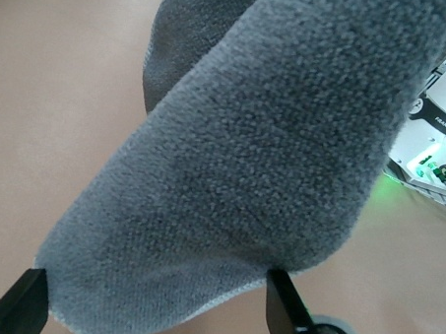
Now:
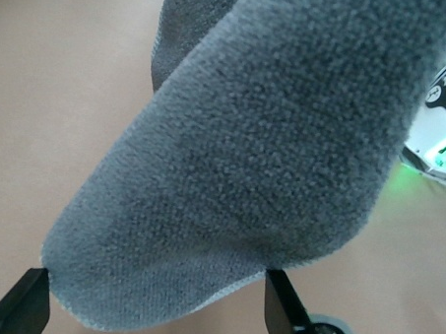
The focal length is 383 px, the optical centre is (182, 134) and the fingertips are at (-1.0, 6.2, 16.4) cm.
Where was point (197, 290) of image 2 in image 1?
[187, 301]
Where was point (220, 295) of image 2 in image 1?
[209, 305]
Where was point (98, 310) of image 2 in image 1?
[92, 321]
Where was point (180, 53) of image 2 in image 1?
[172, 66]
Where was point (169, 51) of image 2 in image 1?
[161, 63]
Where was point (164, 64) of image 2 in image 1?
[156, 75]
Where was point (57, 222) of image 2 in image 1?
[51, 235]
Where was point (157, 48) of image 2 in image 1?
[148, 59]
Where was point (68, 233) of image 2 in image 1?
[62, 248]
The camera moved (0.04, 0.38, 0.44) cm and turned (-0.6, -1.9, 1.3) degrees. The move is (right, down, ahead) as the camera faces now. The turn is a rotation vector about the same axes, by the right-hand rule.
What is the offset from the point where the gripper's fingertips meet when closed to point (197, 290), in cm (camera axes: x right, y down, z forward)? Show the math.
In image 1: (187, 301)
Lens distortion: small
Without the rotation = (187, 301) rotated by (0.6, 1.9, -1.3) degrees = (203, 296)
Shift in x = 203 − 197 = 6 px, too small to triangulate
Estimated depth ≈ 15.1 cm
Right of the camera = (x − centre x) × depth / focal length = (197 − 182) × 15.1 / 383 = 0.6 cm
Down from the camera = (y − centre y) × depth / focal length = (290 − 134) × 15.1 / 383 = 6.2 cm
Offset = (right, down, depth) − fingertips = (0.6, 6.2, 15.1) − (-1.0, 6.2, 16.4) = (1.6, 0.0, -1.3) cm
Would the fingertips close on that exact spot? yes
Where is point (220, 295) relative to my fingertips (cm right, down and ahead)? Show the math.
In image 1: (209, 305)
Lens distortion: small
Without the rotation = (209, 305) rotated by (0.6, 1.9, -1.3) degrees = (225, 300)
Shift in x = 225 − 220 = 5 px, too small to triangulate
Estimated depth ≈ 15.2 cm
Right of the camera = (x − centre x) × depth / focal length = (220 − 182) × 15.2 / 383 = 1.5 cm
Down from the camera = (y − centre y) × depth / focal length = (295 − 134) × 15.2 / 383 = 6.4 cm
Offset = (right, down, depth) − fingertips = (1.5, 6.4, 15.2) − (-1.0, 6.2, 16.4) = (2.5, 0.2, -1.2) cm
Would the fingertips close on that exact spot? maybe
